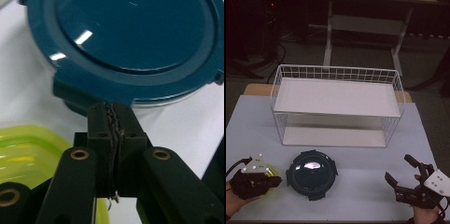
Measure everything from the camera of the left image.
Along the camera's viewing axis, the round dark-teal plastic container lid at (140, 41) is 6in out.
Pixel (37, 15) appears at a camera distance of 5in.
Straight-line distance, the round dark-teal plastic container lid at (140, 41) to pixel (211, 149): 5in.
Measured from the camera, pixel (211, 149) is 8in away.
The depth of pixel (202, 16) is 6in.
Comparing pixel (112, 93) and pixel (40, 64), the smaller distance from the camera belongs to pixel (112, 93).
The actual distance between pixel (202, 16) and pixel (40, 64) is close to 5in.
